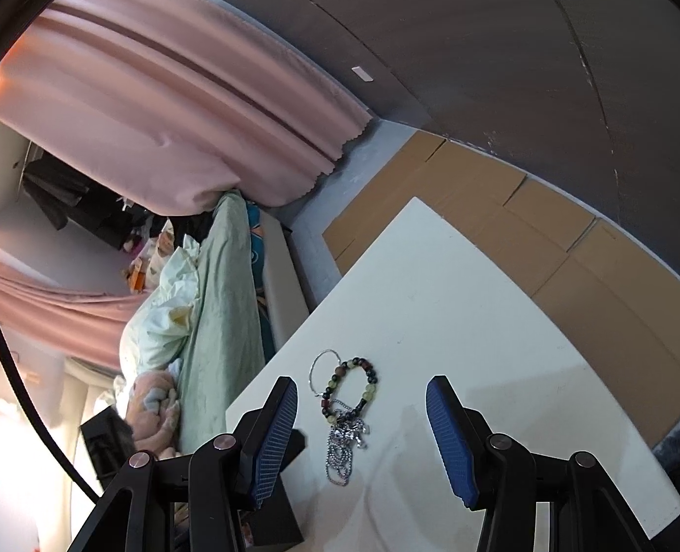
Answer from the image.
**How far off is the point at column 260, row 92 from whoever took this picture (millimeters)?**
1240 mm

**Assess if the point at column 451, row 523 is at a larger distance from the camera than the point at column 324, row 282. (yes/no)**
no

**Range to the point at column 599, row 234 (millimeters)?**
490 mm

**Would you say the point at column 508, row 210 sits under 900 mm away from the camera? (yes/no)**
yes

